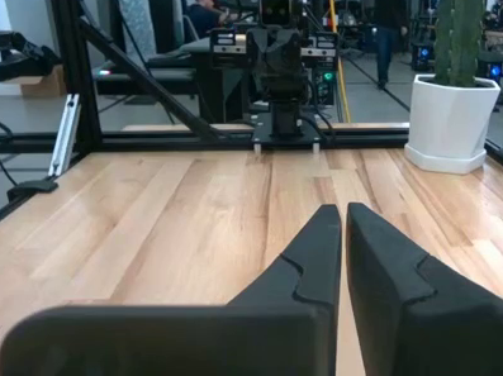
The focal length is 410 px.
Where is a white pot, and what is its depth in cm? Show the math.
Location: (450, 115)
Endpoints: (445, 171), (456, 87)
Size in the image = sqrt((456 - 445)^2 + (171 - 87)^2) = 85 px
Real size: about 13.5 cm
Distance from the camera = focal length * real size / size in the image = 410 * 13.5 / 85 = 65.1 cm
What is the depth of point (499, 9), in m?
5.14
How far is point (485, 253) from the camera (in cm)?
44.1
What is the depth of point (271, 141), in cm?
75.0
